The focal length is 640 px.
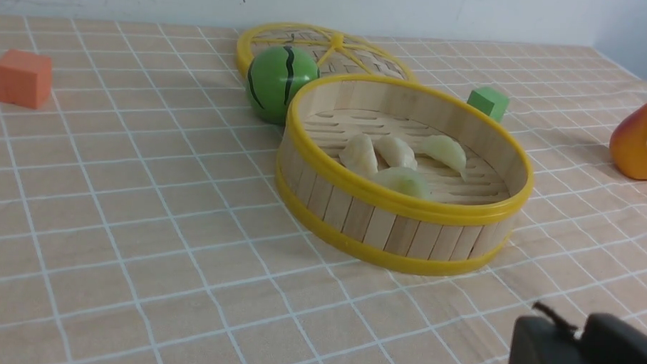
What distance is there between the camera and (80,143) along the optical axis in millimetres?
560

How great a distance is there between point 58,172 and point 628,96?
90.7cm

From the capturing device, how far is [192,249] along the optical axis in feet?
1.589

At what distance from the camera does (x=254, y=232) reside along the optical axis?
1.708 ft

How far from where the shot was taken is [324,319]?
0.459 meters

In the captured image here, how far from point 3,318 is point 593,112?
33.08 inches

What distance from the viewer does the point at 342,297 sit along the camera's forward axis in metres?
0.483

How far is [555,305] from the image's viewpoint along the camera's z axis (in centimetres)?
54.4

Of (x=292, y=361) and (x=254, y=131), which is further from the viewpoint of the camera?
(x=254, y=131)

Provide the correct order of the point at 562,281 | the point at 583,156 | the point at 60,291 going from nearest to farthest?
the point at 60,291
the point at 562,281
the point at 583,156

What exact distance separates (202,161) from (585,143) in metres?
0.527

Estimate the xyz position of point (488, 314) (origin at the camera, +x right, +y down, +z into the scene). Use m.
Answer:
(0.132, 0.106, 0.512)

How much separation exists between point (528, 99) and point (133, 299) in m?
0.687

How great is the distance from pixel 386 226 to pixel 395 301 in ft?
0.191

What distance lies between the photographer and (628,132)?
75.7cm

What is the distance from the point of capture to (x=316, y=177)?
516mm

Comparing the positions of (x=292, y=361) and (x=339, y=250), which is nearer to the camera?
(x=292, y=361)

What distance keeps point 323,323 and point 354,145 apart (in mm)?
186

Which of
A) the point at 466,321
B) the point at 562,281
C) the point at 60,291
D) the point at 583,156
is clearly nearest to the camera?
the point at 60,291

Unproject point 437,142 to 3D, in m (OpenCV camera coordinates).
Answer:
(0.112, -0.039, 0.636)

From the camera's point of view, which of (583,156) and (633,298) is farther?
(583,156)

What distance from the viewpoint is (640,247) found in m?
0.663

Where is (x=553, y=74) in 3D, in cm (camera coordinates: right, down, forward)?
(37.2, -17.4, 105.4)
